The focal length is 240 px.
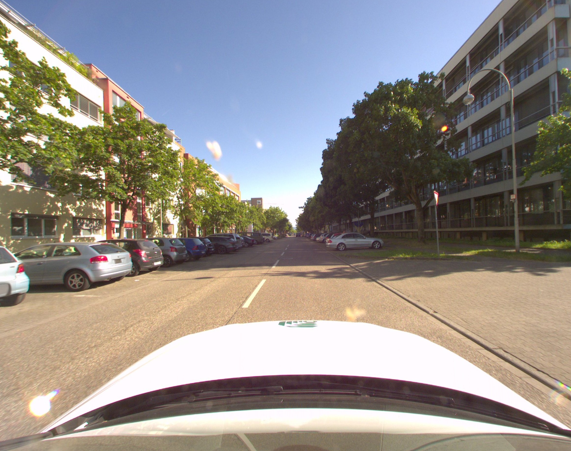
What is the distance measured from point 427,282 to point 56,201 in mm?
23872

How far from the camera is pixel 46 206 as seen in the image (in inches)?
683

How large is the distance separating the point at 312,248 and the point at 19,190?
71.6 feet

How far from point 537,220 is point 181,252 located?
2567cm

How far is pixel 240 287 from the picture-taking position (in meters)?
6.92

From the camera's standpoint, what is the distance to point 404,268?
8772 millimetres

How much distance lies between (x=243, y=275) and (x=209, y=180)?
2084 cm

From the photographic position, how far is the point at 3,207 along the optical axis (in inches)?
585

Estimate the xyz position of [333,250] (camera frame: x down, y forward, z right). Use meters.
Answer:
(2.11, 20.04, 4.17)

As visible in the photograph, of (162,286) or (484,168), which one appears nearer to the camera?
(162,286)

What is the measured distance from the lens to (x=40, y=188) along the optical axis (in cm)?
1722

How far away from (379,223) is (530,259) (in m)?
42.1

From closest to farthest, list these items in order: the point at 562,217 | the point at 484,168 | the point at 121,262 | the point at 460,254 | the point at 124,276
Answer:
1. the point at 121,262
2. the point at 124,276
3. the point at 460,254
4. the point at 562,217
5. the point at 484,168

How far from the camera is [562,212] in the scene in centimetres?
1493

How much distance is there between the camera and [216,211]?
35676mm

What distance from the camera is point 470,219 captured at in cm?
2480

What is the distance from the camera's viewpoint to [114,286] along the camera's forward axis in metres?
7.74

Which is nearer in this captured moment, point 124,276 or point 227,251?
point 124,276

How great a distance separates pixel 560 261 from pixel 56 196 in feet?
93.2

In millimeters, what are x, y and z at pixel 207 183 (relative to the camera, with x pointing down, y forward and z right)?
(-4996, 29274, -9341)

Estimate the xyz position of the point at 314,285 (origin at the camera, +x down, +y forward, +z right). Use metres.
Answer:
(1.73, 6.81, 0.86)

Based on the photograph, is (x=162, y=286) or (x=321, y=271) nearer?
(x=162, y=286)

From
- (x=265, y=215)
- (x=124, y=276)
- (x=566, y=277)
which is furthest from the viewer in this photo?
(x=265, y=215)
